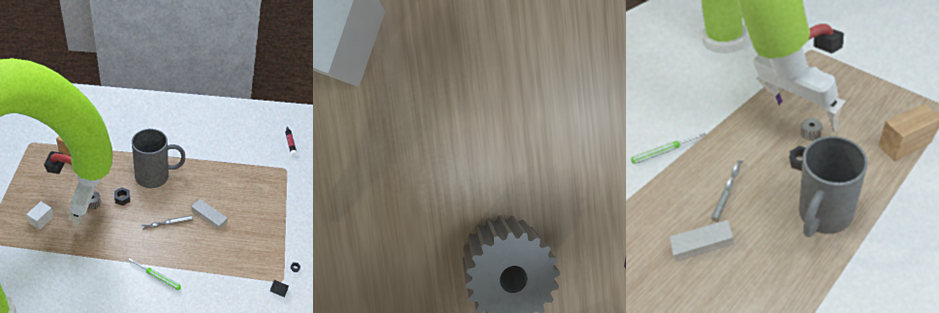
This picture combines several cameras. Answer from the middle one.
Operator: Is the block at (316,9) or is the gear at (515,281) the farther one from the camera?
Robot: gear
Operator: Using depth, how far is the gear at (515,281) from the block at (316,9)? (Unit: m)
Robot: 0.11
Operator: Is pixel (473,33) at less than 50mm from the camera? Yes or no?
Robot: No
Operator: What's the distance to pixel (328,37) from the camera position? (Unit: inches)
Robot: 3
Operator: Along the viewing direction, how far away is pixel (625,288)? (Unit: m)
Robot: 0.13
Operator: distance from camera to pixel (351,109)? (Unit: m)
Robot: 0.12
